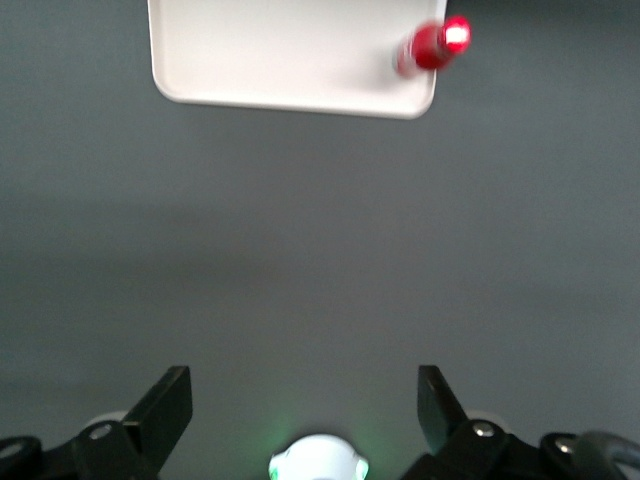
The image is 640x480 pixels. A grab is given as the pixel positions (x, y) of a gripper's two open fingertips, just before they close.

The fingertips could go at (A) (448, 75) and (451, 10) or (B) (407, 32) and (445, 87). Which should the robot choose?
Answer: A

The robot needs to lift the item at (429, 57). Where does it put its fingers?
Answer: [[421, 18], [462, 72]]

